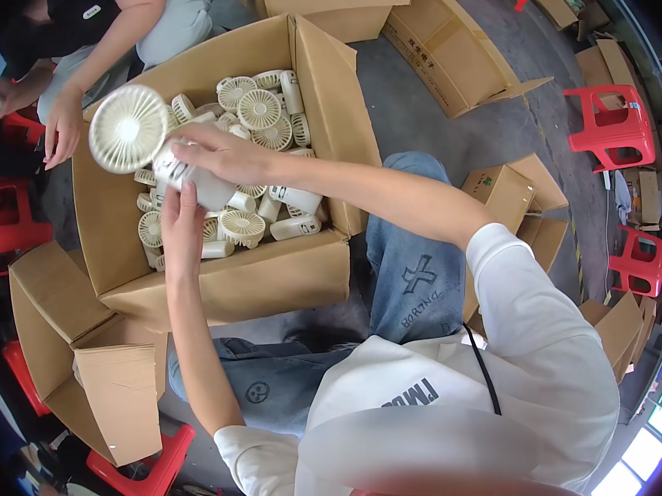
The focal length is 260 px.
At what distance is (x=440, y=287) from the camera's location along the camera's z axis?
34.1 cm

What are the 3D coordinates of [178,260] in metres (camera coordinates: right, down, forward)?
(-0.171, 0.014, 0.248)

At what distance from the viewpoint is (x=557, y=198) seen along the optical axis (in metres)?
0.460

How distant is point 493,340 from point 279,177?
0.955 ft

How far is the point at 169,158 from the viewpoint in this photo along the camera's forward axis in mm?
216

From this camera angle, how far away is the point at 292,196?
1.621 feet

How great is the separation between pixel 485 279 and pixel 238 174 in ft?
0.898

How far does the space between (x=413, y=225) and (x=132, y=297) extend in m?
0.492

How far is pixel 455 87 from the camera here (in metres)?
0.530

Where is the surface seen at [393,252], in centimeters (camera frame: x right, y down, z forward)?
(8.8, 0.7, 35.4)

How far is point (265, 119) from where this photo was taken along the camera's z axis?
0.439 metres

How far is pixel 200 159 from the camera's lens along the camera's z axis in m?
0.214

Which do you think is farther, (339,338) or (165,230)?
(339,338)

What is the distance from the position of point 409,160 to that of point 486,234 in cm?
14.0

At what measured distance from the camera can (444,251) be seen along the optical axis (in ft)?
1.077

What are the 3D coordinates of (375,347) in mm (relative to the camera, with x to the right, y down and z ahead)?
(62, 139, 333)

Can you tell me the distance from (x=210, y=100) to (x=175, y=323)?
50.2 cm

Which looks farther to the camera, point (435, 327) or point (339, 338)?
point (339, 338)

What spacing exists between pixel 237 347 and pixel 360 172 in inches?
14.05

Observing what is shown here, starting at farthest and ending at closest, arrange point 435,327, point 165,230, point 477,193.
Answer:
point 477,193 → point 435,327 → point 165,230

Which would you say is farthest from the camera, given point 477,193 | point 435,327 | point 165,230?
point 477,193

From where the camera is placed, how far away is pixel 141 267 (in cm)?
49.1

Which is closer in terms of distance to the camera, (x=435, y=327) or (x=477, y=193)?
(x=435, y=327)
